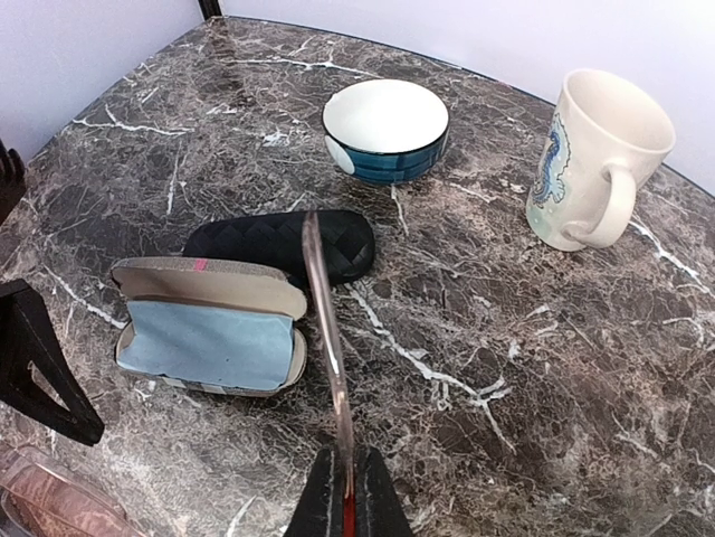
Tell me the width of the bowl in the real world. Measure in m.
Approximately 0.102 m.
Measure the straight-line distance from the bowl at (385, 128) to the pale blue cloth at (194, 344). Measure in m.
About 0.250 m.
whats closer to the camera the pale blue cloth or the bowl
The pale blue cloth is in front.
